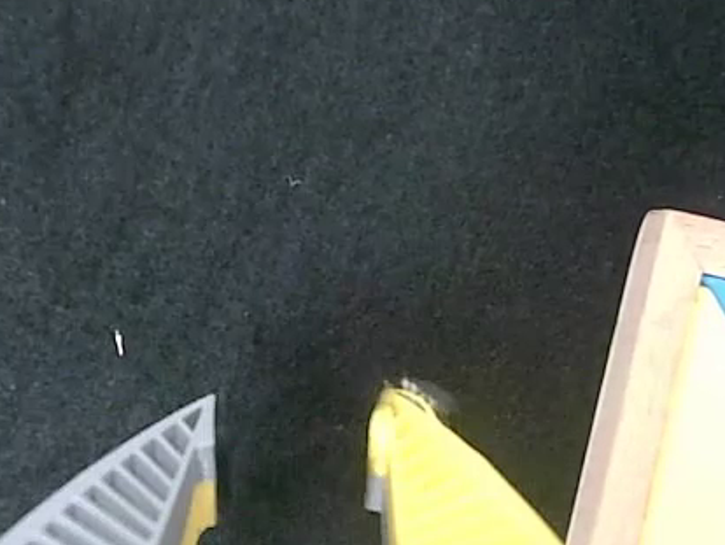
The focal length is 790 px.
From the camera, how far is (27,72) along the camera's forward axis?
0.135 m

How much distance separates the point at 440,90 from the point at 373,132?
0.57 inches

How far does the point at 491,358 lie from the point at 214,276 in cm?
5.3

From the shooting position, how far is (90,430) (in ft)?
0.450

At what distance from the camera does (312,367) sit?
0.472 feet

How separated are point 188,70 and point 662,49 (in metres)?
0.087

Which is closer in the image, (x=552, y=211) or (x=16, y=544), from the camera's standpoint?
(x=16, y=544)

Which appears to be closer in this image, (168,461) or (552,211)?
(168,461)

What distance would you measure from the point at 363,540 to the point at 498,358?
0.042 meters

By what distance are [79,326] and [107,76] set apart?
1.75 inches

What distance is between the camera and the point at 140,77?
0.138 meters

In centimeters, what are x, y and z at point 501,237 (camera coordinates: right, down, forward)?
(2.5, -0.6, 15.0)

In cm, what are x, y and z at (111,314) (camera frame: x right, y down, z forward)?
(-4.5, 0.7, 13.7)

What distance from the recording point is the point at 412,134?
0.481 feet

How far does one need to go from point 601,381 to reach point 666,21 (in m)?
0.067

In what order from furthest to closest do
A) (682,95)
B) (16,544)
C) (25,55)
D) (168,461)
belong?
1. (682,95)
2. (25,55)
3. (168,461)
4. (16,544)

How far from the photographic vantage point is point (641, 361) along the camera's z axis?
0.499ft

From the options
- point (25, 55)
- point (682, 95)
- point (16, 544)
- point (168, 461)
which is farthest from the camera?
point (682, 95)

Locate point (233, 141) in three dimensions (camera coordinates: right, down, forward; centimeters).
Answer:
(-2.3, -2.3, 14.1)

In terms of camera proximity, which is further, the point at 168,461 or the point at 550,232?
the point at 550,232

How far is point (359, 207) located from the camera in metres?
0.145

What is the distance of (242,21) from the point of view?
14.2cm

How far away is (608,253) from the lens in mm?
154
